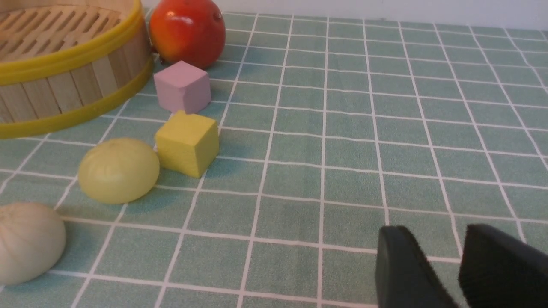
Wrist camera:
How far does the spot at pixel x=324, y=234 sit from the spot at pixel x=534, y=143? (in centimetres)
about 22.5 centimetres

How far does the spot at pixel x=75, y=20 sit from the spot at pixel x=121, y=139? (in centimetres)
about 23.8 centimetres

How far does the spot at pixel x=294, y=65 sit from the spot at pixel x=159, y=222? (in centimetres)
about 24.5 centimetres

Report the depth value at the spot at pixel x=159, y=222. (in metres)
about 0.277 metres

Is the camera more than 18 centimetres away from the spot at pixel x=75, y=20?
yes

